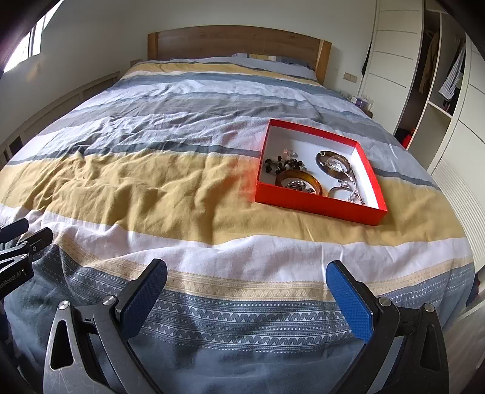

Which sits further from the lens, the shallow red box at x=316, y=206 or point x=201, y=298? the shallow red box at x=316, y=206
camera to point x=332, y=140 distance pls 14.2 in
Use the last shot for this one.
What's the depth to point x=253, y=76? 40.6 in
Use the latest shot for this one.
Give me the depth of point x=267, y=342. 5.2 in
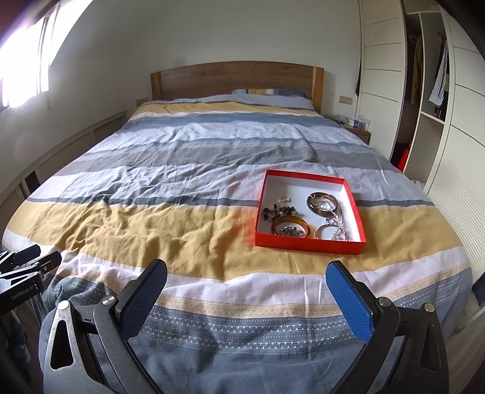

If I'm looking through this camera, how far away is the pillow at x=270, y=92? 62.3 in
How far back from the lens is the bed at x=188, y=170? 20.8 in
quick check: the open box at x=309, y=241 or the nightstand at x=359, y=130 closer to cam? the open box
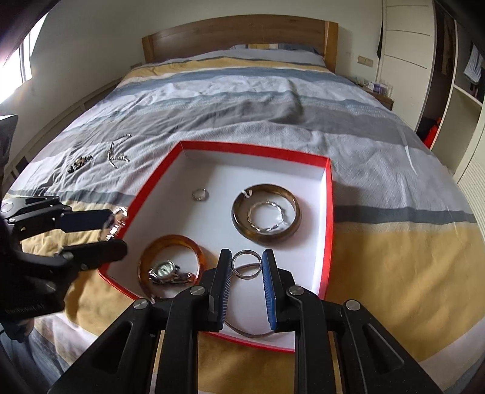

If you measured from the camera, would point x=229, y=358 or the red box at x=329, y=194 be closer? point x=229, y=358
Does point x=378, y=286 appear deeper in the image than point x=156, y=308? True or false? true
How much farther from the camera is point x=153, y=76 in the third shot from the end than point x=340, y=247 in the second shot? 27.7 in
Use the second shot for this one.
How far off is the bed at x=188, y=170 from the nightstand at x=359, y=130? 70.3 in
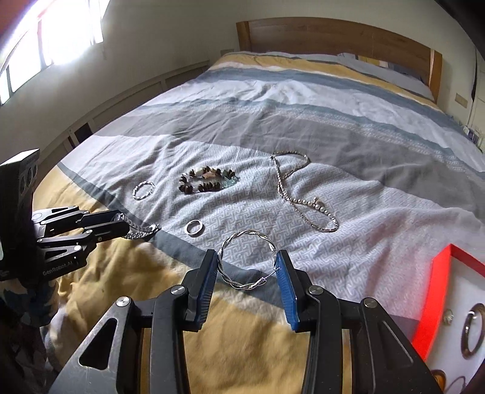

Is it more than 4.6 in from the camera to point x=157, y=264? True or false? true
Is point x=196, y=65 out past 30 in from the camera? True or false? true
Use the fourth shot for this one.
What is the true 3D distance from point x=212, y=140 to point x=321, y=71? 39.0 in
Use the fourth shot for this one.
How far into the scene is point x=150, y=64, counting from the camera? 42.3 in
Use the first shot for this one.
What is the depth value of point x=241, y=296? 6.1 in
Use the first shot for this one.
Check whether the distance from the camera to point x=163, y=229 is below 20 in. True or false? true
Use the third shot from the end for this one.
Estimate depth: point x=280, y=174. 17.8 in
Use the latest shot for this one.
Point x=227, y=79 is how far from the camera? 31.3 in
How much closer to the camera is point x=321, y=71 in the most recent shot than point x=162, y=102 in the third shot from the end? 24.5 in
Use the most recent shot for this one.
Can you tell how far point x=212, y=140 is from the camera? 13.1 in
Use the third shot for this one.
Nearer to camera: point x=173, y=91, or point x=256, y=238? point x=256, y=238
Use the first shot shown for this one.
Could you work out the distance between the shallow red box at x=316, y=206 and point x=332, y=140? 8.4 in
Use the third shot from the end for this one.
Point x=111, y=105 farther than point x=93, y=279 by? 49.6 in
